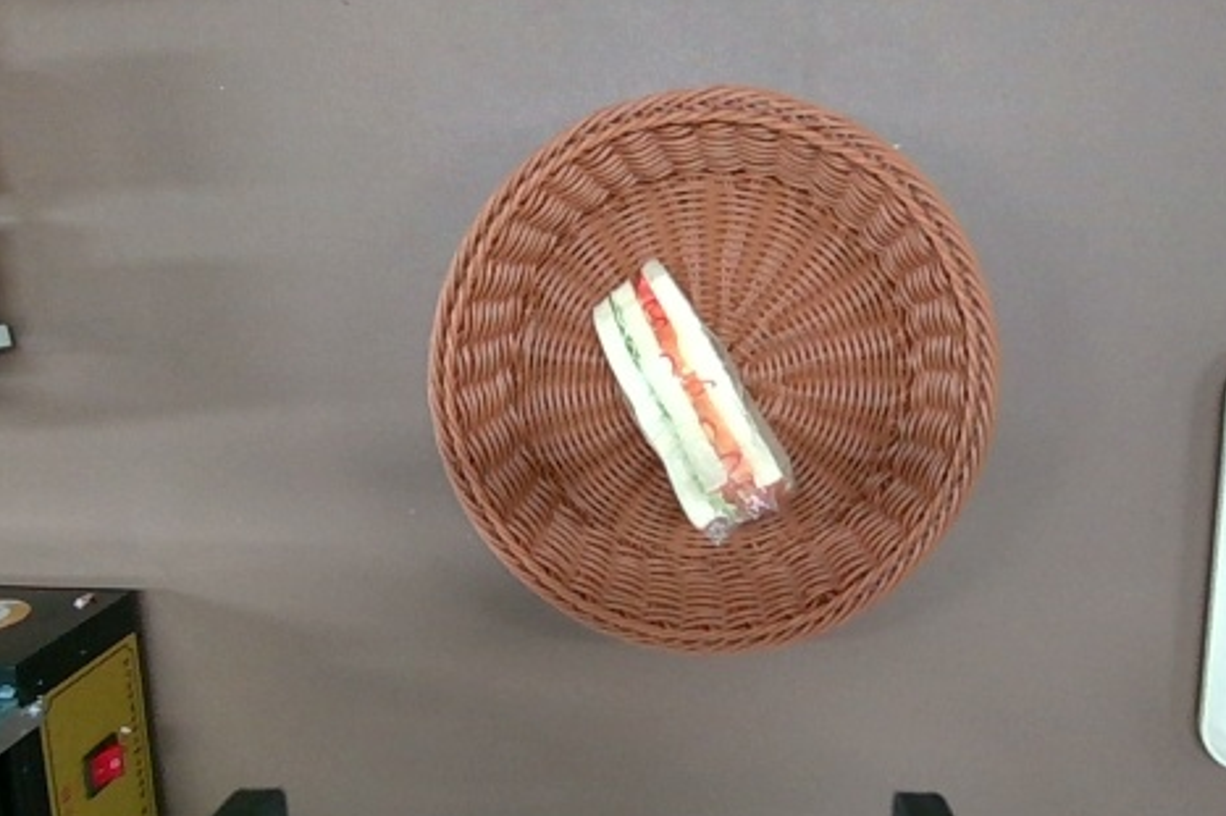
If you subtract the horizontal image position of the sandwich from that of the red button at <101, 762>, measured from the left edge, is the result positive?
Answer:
no
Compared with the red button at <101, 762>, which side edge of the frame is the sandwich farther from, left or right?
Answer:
left
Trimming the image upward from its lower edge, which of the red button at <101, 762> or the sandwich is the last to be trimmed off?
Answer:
the sandwich
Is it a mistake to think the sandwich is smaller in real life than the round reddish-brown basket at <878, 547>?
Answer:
no
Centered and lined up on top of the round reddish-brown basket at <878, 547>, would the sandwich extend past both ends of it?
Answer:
no
